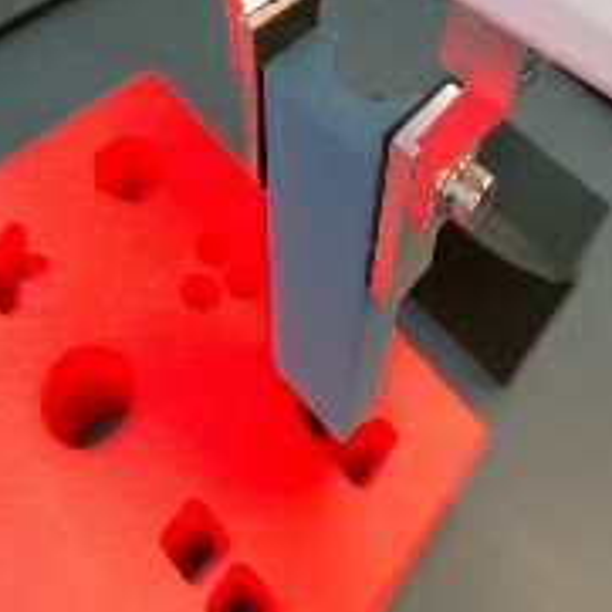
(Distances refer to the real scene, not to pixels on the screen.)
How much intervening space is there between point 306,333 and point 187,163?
13.1 cm

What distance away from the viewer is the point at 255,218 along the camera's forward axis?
255 mm

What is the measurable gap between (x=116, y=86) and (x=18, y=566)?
0.253m

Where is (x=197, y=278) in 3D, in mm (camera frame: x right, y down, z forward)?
(-49, -9, 238)

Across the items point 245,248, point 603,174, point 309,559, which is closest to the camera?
point 309,559

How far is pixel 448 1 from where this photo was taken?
0.450 m

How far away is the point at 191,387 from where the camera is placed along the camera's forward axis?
213 mm

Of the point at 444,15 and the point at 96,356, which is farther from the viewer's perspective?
the point at 444,15

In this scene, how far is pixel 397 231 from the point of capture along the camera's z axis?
4.53 inches

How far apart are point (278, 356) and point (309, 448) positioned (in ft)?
0.121

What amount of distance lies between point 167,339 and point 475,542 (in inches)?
6.26

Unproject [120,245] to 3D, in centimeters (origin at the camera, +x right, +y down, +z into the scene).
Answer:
(-8.4, -2.1, 23.9)

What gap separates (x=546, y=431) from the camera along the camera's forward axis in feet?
0.920

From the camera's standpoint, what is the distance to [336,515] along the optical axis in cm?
19.8

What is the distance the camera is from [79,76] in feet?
1.163

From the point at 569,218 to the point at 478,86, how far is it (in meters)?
0.264

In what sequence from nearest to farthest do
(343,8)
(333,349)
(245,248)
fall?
(333,349) < (245,248) < (343,8)

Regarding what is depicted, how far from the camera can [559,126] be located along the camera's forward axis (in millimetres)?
394

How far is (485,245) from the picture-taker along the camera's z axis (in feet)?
0.841

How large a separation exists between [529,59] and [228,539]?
154mm

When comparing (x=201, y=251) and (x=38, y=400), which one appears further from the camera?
(x=201, y=251)

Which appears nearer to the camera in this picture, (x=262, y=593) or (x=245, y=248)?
(x=262, y=593)

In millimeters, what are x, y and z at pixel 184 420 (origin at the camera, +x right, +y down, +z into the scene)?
(-48, 34, 206)
